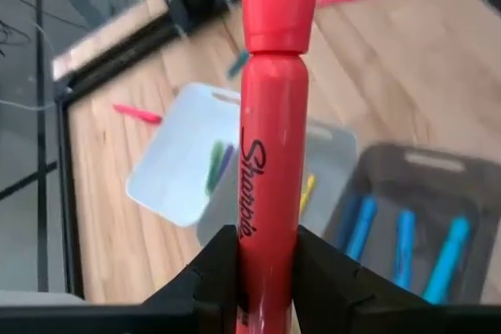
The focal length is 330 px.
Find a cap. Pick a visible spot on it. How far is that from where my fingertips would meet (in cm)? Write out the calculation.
Where the fingertips would meet: pixel (266, 243), depth ≈ 11.0 cm
Cap: pixel (275, 23), depth ≈ 7.9 cm
Forward = object depth − fingertip depth = 7.9 − 11.0 = -3.1 cm
Right of the fingertips ≈ 0.0 cm
Down from the fingertips ≈ -5.8 cm
Distance = √(forward² + right² + down²) = √((-3.1)² + 0.0² + (-5.8)²) = 6.6 cm
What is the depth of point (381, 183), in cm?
41.9
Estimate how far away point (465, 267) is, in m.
0.352
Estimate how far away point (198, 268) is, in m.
0.073
